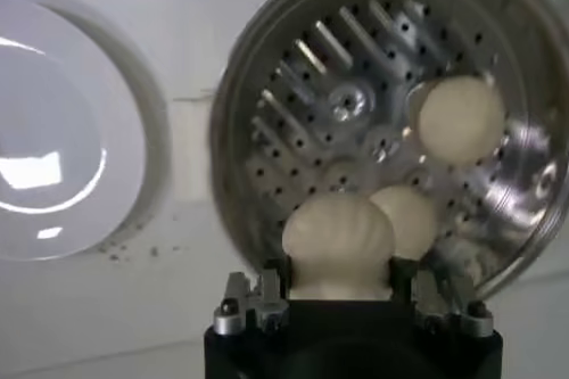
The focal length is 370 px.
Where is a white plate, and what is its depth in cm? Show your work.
Pixel: (43, 97)
Edges: (50, 11), (50, 257)
Size in the image = 257 - 11 = 246 px
Physical size ≈ 31.1 cm
Distance = focal length × physical size / size in the image = 370 × 31.1 / 246 = 46.8 cm
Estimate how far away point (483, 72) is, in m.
0.34
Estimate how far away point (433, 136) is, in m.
0.32
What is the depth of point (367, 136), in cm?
35.4
